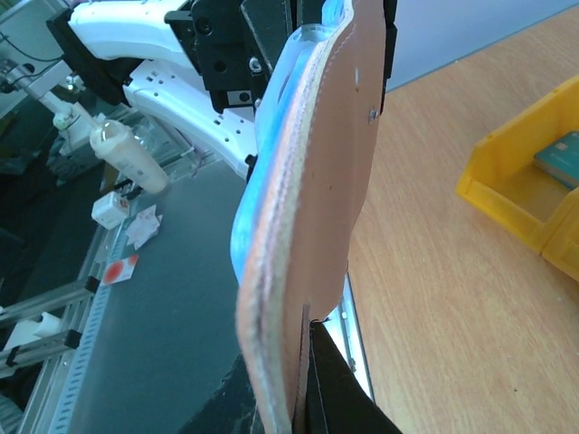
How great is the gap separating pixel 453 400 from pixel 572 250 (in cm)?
17.8

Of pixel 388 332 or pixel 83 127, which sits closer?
pixel 388 332

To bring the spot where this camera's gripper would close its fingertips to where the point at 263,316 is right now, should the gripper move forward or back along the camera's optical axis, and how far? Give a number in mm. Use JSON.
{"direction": "back", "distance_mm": 36}

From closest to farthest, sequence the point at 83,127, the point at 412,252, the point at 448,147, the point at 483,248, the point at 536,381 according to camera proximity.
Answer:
the point at 536,381
the point at 483,248
the point at 412,252
the point at 448,147
the point at 83,127

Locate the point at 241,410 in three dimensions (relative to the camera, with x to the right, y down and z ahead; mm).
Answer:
(-7, 30, 54)

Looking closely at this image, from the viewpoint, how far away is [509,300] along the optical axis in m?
0.36

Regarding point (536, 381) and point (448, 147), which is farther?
point (448, 147)

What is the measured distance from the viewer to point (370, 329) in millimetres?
415

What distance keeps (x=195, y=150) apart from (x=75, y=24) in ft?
1.46

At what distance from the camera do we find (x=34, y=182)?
4.22 m

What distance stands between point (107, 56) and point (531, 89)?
1.890 feet

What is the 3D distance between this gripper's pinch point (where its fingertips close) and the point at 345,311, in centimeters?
36.8

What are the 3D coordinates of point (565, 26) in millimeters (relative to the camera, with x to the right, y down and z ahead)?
(442, -297, 559)

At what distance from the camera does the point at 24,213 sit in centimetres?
373.7

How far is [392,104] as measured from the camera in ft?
2.10

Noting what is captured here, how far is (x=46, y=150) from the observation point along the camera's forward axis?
481.2 centimetres

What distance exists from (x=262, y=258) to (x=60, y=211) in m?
3.91

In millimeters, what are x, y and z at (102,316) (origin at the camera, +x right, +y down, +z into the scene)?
(-343, 189, 657)

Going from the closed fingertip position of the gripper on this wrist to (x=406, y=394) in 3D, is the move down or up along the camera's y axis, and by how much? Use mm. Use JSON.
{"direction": "down", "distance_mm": 149}

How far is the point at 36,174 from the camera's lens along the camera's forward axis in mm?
4375

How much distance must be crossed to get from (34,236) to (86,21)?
3.59 meters

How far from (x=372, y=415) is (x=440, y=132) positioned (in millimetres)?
565

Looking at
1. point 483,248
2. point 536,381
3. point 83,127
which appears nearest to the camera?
point 536,381

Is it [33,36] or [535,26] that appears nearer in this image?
[535,26]

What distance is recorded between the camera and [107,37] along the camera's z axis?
1.228 feet

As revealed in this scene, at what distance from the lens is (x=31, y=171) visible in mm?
4600

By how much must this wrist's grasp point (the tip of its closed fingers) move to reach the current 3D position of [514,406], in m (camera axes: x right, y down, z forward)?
(0.201, 0.137, 0.217)
